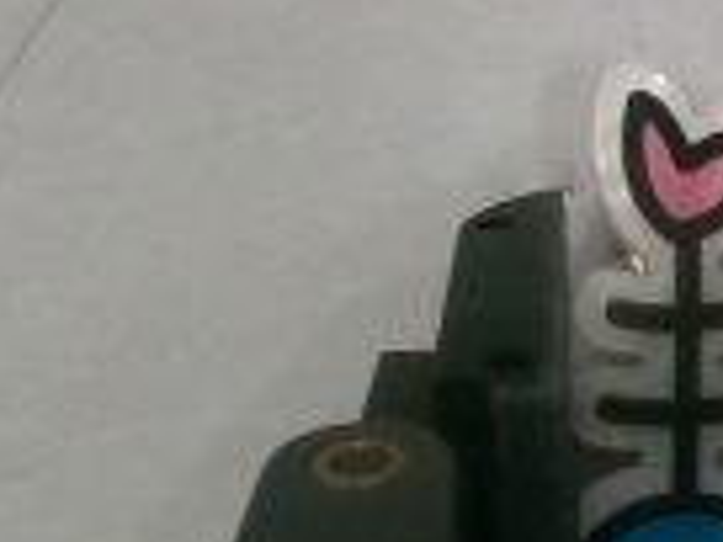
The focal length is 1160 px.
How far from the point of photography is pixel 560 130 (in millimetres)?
116

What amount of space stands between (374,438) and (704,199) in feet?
0.13

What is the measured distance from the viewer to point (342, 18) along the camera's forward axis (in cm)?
12.4

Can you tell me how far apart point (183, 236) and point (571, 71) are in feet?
0.14

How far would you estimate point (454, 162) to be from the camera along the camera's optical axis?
4.62 inches

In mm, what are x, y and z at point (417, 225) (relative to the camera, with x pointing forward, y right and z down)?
(116, 6, -4)

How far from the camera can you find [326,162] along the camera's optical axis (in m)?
0.12

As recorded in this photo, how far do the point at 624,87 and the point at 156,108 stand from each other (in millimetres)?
47

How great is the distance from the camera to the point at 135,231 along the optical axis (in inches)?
4.75

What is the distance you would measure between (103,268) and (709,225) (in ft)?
0.19

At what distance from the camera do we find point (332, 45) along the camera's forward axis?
4.85 inches

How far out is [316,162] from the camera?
0.393 feet

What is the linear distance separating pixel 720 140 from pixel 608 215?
0.01 metres

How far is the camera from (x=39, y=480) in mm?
115

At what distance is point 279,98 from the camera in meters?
0.12

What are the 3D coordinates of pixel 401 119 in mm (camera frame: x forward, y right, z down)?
(120, 5, -15)

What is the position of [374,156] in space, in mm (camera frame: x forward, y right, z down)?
(119, 2, -11)

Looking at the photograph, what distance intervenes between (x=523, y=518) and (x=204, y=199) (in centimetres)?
5.3
